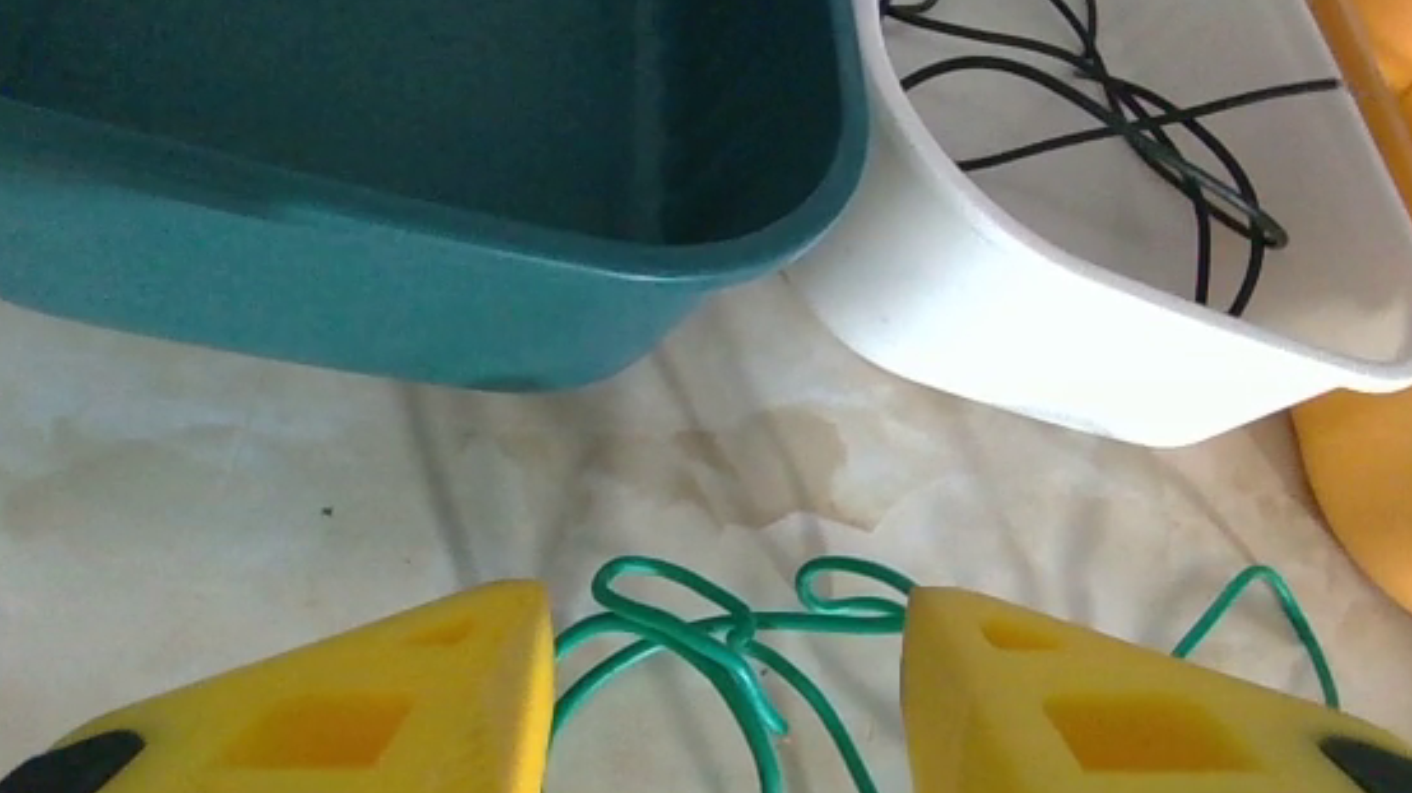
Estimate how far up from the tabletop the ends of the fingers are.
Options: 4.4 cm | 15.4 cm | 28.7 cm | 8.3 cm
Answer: 8.3 cm
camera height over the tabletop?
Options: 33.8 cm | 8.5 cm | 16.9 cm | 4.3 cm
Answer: 16.9 cm
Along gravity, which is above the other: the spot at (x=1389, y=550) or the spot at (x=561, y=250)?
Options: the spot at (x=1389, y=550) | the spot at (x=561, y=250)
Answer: the spot at (x=561, y=250)
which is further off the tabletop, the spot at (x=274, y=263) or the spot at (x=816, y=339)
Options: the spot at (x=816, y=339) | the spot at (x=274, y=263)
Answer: the spot at (x=274, y=263)
